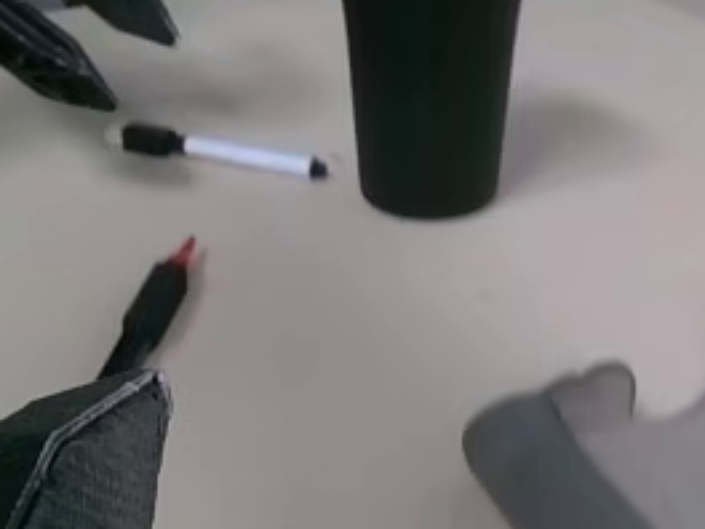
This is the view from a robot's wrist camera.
Pixel (479,474) and pixel (508,14): which one is nearer to the camera? pixel (479,474)
Between pixel (556,487) and pixel (449,439), how far is it in millimetres? Leave out the unit. 55
Can you measure pixel (479,474) to pixel (508,14) in millimetres? Leave out the unit. 193
hey which is further back, pixel (556,487) or pixel (388,241) pixel (388,241)
the depth at pixel (268,289) in millimetres? Leave out the unit. 388
Nearer to camera: pixel (449,439), or pixel (455,255)? pixel (449,439)
